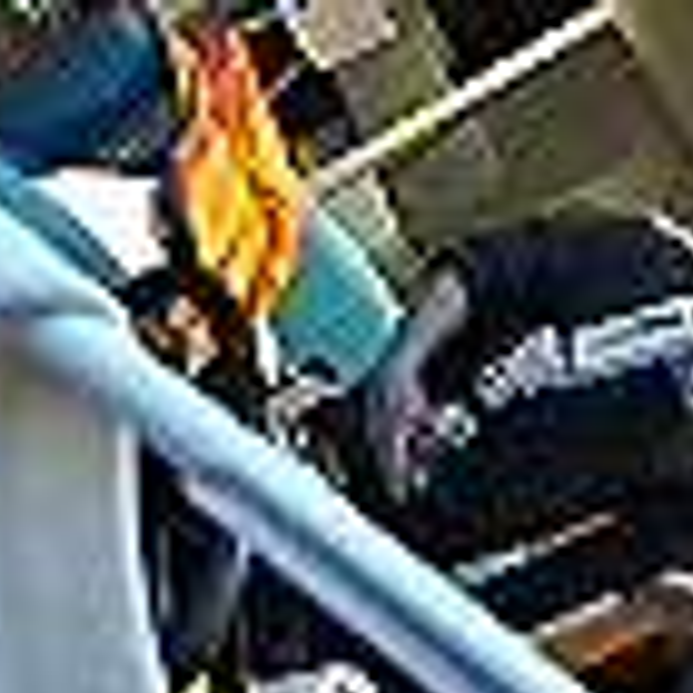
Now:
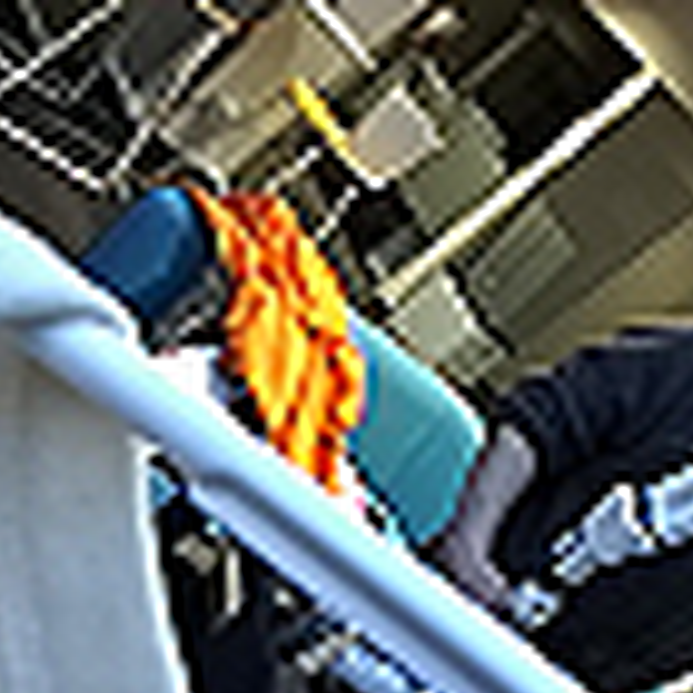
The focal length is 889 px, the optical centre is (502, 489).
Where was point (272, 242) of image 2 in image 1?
[226, 84]
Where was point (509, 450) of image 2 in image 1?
[448, 298]
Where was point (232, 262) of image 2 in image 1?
[186, 95]
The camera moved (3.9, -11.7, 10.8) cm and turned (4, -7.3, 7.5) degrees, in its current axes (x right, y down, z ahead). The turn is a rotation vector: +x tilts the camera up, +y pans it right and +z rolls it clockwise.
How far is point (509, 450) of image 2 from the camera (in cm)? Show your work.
In image 1: (448, 298)
Lens distortion: small
Without the rotation = (448, 298) rotated by (-4, 7.3, -7.5) degrees = (541, 363)
Shift in y = 363 - 450 = -87 px
Pixels from centre = 363 - 489 = -126 px
Depth = (focal length * move down - pixels from centre * move ahead) / shift = (889 * (-11.7) - (-126) * 10.8) / (-87) = (-10401.3 - (-1360.8)) / (-87) = -9040.5 / (-87) = 103.9 cm
